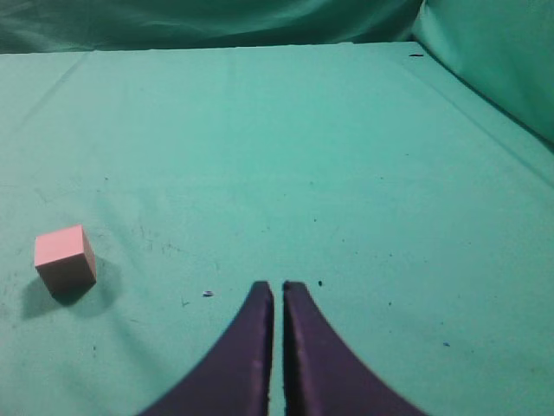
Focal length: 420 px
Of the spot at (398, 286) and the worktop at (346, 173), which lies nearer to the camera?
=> The spot at (398, 286) is the nearer one.
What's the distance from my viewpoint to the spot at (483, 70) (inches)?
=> Roughly 23 inches from the viewpoint.
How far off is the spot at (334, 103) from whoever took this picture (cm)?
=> Looks like 54 centimeters.
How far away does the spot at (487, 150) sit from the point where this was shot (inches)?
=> The depth is 18 inches.
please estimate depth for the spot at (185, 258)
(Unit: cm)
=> About 32 centimeters from the camera.
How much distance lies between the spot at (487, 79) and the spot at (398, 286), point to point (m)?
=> About 0.40 meters, straight-line.
